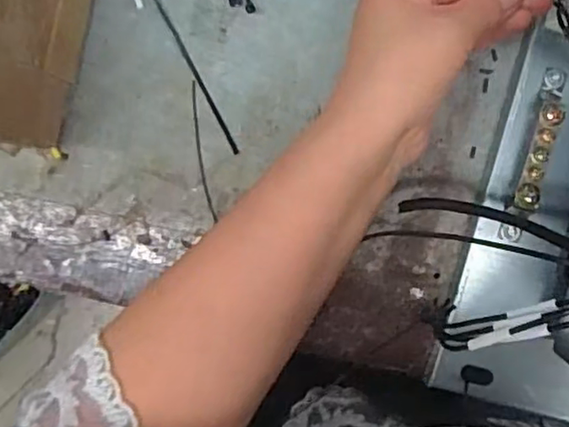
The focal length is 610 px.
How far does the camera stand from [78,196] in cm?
37.1

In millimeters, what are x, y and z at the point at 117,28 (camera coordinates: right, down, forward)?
(-93, -108, 360)

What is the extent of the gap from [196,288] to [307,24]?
16.5 cm

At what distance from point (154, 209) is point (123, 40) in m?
0.10

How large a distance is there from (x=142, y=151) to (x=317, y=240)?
0.13 metres

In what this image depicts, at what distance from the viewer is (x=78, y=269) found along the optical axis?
1.220ft

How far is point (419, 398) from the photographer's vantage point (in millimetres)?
389

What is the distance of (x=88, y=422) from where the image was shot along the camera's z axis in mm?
283

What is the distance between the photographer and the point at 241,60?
1.179ft

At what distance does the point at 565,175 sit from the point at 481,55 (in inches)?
3.50

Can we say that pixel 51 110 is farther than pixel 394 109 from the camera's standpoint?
Yes

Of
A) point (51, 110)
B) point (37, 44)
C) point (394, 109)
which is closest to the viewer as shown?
point (394, 109)

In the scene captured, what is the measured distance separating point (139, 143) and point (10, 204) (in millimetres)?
77

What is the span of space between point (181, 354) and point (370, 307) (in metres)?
0.13

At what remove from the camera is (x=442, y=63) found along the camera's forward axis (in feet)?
0.92

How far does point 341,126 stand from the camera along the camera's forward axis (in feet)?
0.93

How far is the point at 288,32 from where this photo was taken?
35.6 cm

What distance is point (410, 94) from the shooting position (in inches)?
10.97

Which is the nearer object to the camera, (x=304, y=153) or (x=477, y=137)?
(x=304, y=153)

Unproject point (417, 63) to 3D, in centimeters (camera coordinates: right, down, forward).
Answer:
(6.3, -7.1, 27.7)

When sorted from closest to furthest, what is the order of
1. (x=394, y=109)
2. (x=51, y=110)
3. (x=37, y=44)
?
(x=394, y=109) → (x=37, y=44) → (x=51, y=110)

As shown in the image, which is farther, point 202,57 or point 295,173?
point 202,57

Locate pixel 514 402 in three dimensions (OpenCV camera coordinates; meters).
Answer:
(0.139, 0.112, 0.364)
